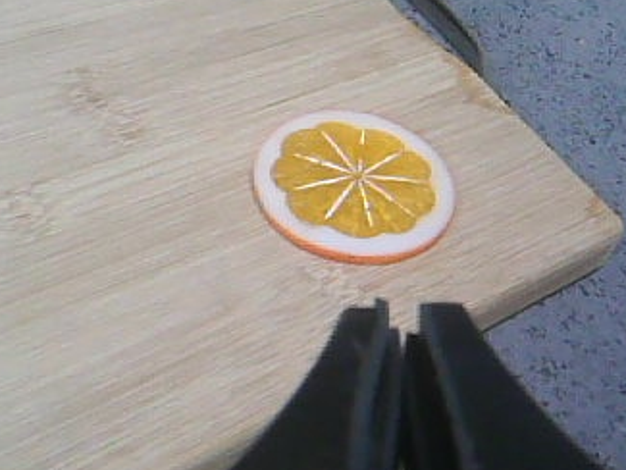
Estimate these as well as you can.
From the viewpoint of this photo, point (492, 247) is 269 mm away.
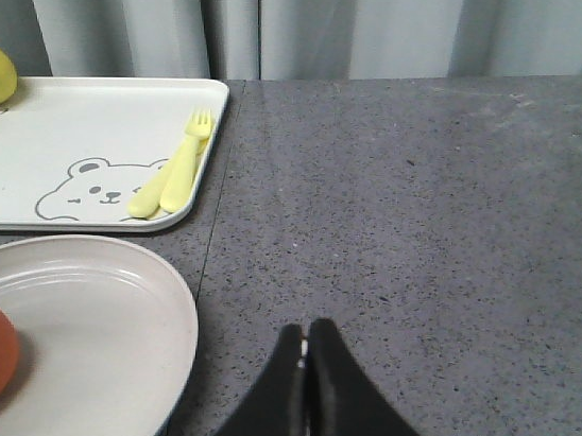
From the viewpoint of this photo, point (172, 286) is 326 mm away.
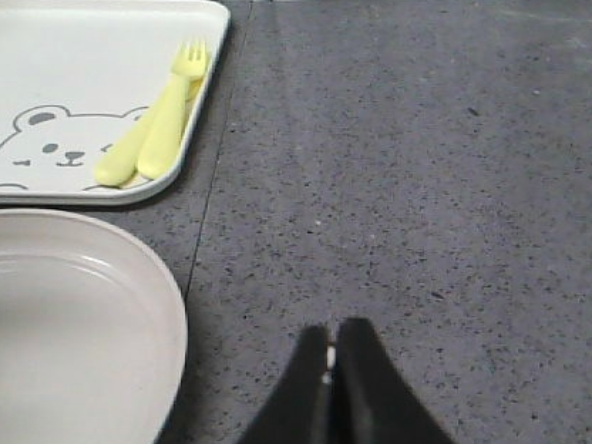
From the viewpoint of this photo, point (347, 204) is 400 mm away.
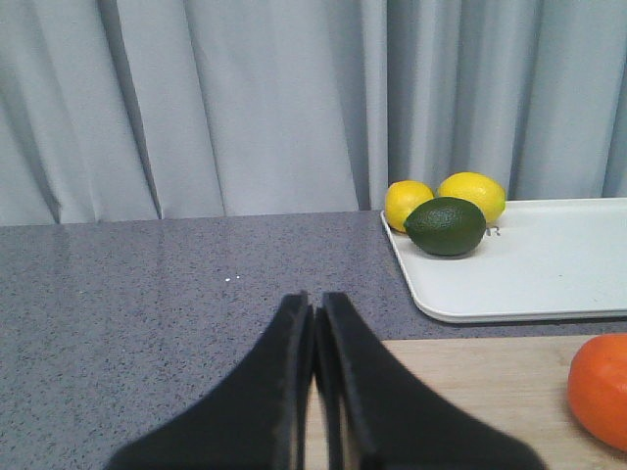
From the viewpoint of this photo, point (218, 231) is 642 mm away.
